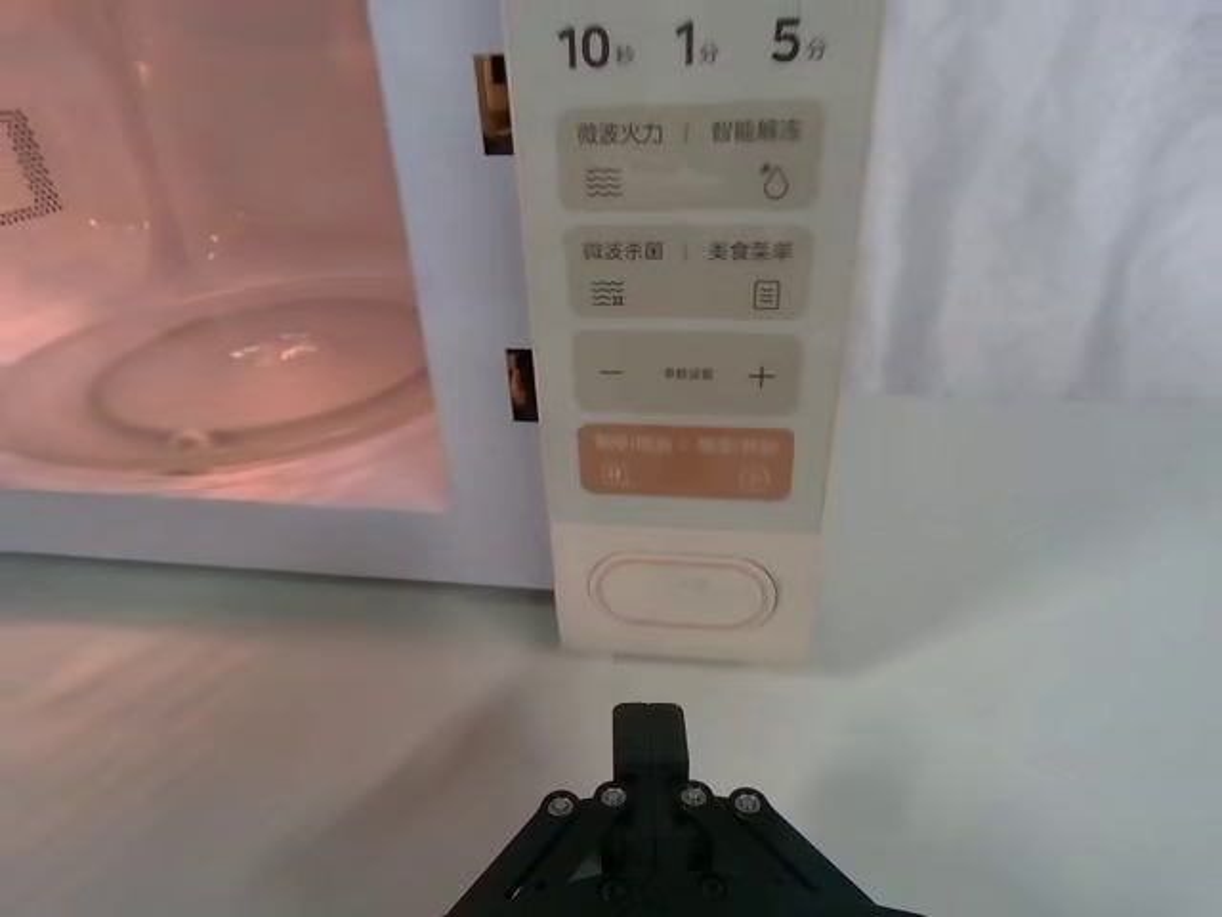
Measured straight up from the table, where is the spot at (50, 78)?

Approx. 0.171 m.

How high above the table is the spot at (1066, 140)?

Approx. 0.126 m.

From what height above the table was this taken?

Approx. 0.199 m.

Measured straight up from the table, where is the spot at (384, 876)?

Approx. 0.000 m.

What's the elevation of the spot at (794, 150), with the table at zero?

Approx. 0.170 m.

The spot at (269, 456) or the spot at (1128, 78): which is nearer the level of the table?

The spot at (269, 456).

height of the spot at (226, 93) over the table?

Approx. 0.159 m.

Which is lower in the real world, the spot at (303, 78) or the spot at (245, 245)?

The spot at (245, 245).

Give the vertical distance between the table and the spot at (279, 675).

Approx. 0.000 m.

